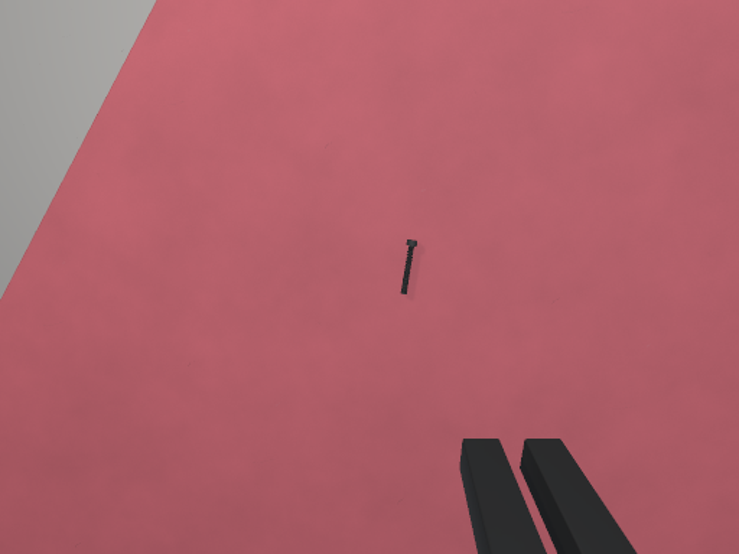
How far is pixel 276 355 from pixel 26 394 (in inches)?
6.86

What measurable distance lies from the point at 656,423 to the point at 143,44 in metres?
0.381

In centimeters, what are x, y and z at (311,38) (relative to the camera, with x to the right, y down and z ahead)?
(-3.3, -13.5, 24.4)

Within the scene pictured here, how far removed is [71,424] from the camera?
290mm

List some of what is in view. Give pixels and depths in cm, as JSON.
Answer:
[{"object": "bolt", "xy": [407, 264], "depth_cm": 25.5}]

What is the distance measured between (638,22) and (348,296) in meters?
0.220

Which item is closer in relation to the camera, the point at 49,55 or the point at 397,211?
the point at 397,211

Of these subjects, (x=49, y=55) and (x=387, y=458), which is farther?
(x=49, y=55)

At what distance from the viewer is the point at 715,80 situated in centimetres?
23.4

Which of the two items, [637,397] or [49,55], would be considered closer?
[637,397]

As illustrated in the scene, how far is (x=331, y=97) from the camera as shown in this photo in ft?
0.814

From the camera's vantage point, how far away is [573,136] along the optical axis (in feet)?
0.796

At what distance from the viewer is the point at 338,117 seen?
249mm

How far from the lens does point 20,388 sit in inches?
11.37

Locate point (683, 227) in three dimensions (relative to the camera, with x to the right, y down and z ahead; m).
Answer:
(0.179, -0.028, 0.246)

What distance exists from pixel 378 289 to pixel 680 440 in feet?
0.679

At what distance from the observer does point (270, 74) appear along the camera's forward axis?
0.815 feet

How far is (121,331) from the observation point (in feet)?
0.912
